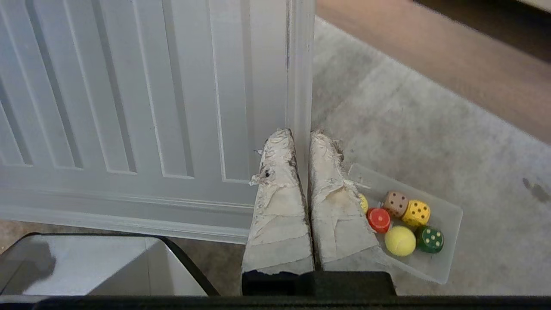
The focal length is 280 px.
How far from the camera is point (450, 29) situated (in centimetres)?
99.7

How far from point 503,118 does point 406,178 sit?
381mm

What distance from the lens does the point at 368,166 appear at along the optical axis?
0.758m

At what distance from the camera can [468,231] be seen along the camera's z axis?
2.224ft

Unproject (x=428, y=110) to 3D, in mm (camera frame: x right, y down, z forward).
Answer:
(460, -137, 834)

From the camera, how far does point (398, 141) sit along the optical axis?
2.593ft

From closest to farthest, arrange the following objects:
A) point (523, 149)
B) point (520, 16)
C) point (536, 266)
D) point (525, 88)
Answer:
1. point (536, 266)
2. point (523, 149)
3. point (525, 88)
4. point (520, 16)

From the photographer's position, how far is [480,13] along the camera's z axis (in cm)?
102.5

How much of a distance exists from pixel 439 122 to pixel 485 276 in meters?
0.418

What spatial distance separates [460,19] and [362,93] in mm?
534

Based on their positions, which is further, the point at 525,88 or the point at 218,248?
the point at 525,88

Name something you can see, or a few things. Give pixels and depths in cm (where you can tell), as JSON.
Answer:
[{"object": "tennis ball", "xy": [400, 241], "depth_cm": 62.1}, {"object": "ribbed lid", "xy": [129, 99]}]

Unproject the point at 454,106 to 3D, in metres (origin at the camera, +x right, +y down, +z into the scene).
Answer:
(0.544, -0.153, 0.841)

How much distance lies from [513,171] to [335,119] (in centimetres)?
49.5

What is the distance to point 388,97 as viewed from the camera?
86.2cm

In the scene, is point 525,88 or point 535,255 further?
point 525,88

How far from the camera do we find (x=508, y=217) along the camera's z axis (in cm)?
68.8

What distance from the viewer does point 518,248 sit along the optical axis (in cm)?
65.6
